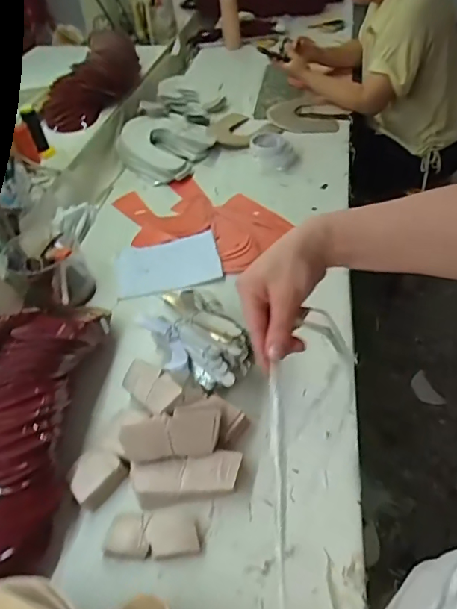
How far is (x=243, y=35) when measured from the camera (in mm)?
1889

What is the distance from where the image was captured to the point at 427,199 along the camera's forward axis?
0.400m

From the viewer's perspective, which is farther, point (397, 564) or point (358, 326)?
point (358, 326)

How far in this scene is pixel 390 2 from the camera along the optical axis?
1.245 metres

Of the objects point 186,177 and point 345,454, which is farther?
point 186,177

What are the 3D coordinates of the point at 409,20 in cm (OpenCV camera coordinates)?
(48.9, -76.7, 126.8)

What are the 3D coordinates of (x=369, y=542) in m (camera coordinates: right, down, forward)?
(0.371, 0.626, 1.238)

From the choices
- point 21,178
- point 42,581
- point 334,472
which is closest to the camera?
point 42,581

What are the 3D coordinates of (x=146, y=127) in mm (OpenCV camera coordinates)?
(-226, -489, 1302)

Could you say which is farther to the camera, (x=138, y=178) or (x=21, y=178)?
(x=138, y=178)

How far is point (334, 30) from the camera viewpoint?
6.449 ft

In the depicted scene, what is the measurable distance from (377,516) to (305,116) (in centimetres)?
116.4

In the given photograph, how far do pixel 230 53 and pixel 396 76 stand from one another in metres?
0.843

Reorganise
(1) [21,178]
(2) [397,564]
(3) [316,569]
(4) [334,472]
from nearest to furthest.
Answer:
(3) [316,569] < (4) [334,472] < (1) [21,178] < (2) [397,564]

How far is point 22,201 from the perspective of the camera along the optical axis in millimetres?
1006

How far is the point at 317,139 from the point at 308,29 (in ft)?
3.062

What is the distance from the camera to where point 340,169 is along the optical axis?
1.244 m

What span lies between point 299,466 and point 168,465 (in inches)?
7.37

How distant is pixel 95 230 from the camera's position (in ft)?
3.683

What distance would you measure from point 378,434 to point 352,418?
0.797 meters

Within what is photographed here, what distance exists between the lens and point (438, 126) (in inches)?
54.75

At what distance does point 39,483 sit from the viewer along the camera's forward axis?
64.2cm

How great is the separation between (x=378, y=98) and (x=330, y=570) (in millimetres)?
1267
